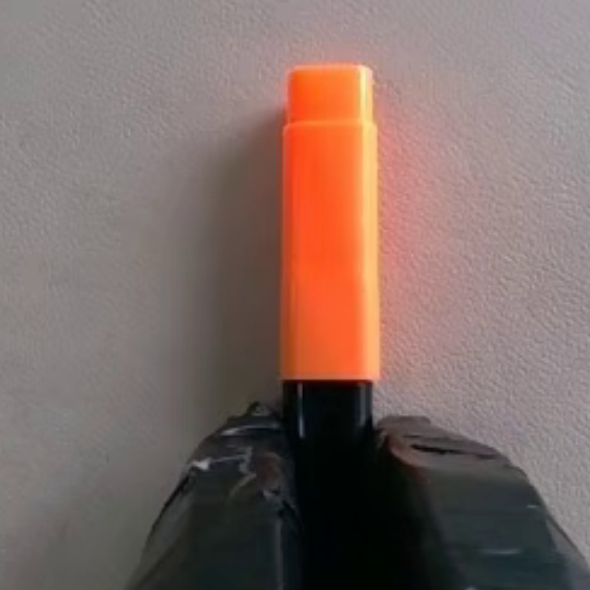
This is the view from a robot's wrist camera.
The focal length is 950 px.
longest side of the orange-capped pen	3.2 centimeters
